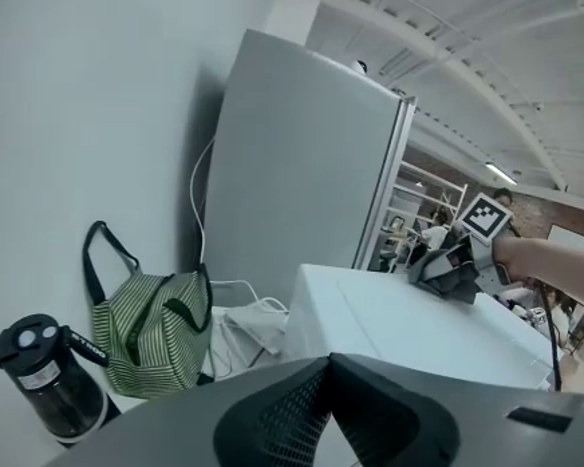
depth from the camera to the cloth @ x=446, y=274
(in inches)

11.0 in

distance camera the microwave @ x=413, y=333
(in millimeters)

193 mm

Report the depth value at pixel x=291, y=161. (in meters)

0.543 m

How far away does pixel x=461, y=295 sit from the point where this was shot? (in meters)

0.274 m

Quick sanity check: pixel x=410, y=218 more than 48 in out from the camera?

Yes

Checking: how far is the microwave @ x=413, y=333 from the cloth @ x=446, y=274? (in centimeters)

15.9 cm

